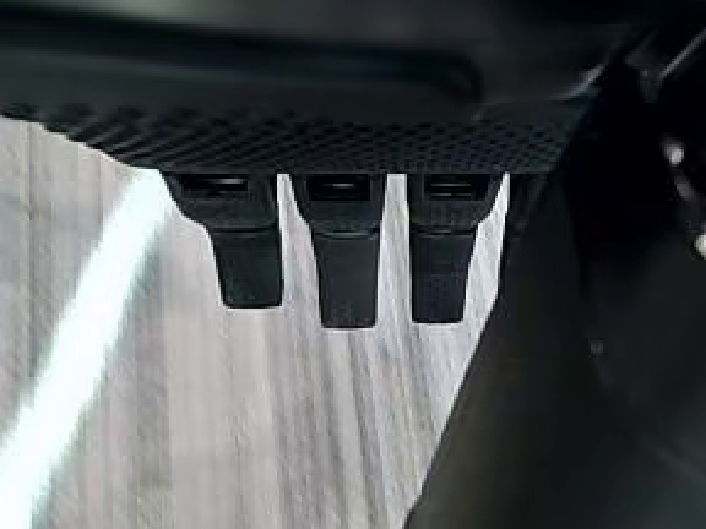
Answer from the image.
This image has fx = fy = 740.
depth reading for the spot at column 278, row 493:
580mm
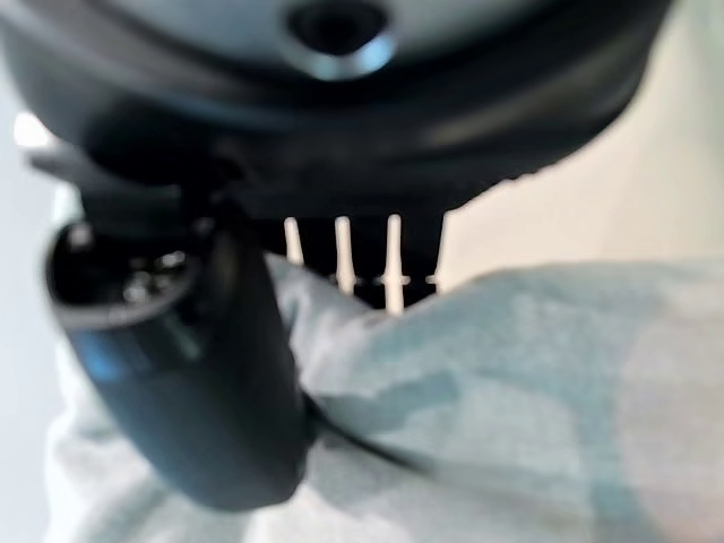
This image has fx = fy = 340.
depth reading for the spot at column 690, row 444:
85mm
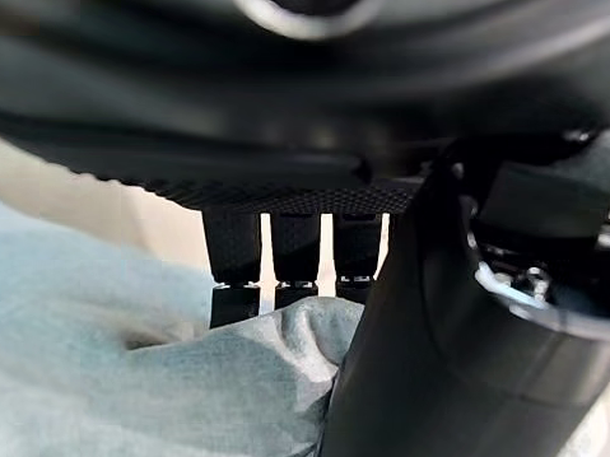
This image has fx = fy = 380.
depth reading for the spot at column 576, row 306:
58mm
